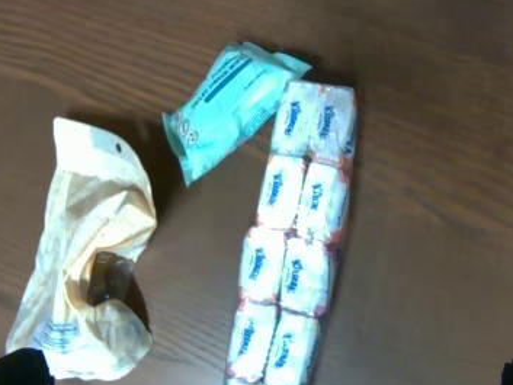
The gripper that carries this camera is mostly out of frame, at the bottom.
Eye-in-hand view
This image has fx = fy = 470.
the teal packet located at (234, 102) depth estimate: 36.8 cm.
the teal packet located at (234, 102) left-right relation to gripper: Left.
